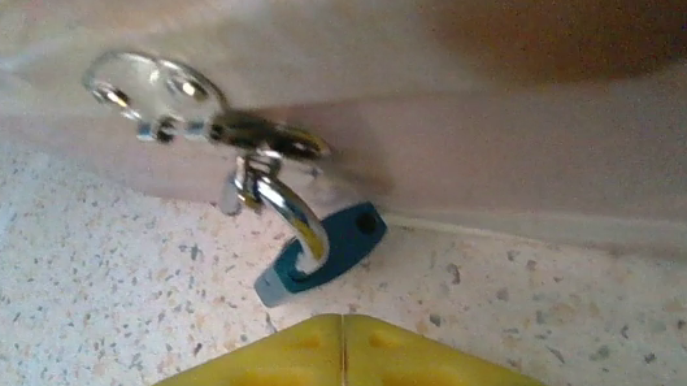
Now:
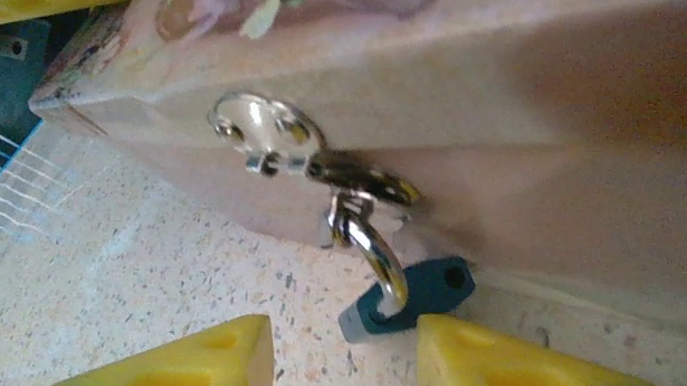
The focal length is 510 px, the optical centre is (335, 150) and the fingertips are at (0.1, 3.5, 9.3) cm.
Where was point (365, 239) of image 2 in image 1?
[278, 197]
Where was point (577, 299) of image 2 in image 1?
[483, 230]
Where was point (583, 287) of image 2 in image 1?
[489, 218]
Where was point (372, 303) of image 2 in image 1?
[290, 263]
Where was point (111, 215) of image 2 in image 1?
out of view
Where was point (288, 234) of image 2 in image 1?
[190, 200]
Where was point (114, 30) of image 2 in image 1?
out of view
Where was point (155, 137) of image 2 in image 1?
[20, 108]
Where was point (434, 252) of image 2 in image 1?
[346, 200]
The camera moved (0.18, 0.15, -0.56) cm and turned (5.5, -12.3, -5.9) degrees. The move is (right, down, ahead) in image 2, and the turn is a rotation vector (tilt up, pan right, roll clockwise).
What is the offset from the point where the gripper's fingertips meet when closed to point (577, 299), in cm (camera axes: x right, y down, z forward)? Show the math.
Same point in image 1: (483, 230)
Lens distortion: small
Without the rotation = (483, 230) rotated by (-5.5, 12.3, 5.9) degrees = (603, 314)
Shift in x = 603 - 577 = 26 px
Pixels from centre = 603 - 335 = 268 px
Depth = (focal length * move right - pixels from centre * move ahead) / shift = (510 * 0.18 - 268 * (-0.56)) / 26 = (91.8 - (-150.08)) / 26 = 241.88 / 26 = 9.3 cm
Right of the camera = (x - centre x) * depth / focal length = (577 - 335) * 9.3 / 510 = 4.4 cm
Down from the camera = (y - centre y) * depth / focal length = (299 - 150) * 9.3 / 510 = 2.7 cm
Offset = (right, down, depth) - fingertips = (4.4, 2.7, 9.3) - (0.1, 3.5, 9.3) = (4.3, -0.8, 0.0) cm
If I closed now, would that point be between the fingertips? maybe
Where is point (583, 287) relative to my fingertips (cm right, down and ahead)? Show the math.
Same point in image 1: (489, 218)
Lens distortion: small
Without the rotation = (489, 218) rotated by (-5.5, 12.3, 5.9) degrees = (612, 301)
Shift in x = 612 - 583 = 29 px
Pixels from centre = 612 - 335 = 277 px
Depth = (focal length * move right - pixels from centre * move ahead) / shift = (510 * 0.18 - 277 * (-0.56)) / 29 = (91.8 - (-155.12)) / 29 = 246.92 / 29 = 8.5 cm
Right of the camera = (x - centre x) * depth / focal length = (583 - 335) * 8.5 / 510 = 4.1 cm
Down from the camera = (y - centre y) * depth / focal length = (287 - 150) * 8.5 / 510 = 2.3 cm
Offset = (right, down, depth) - fingertips = (4.1, 2.3, 8.5) - (0.1, 3.5, 9.3) = (4.0, -1.2, -0.8) cm
If I closed now, would that point be between the fingertips? maybe
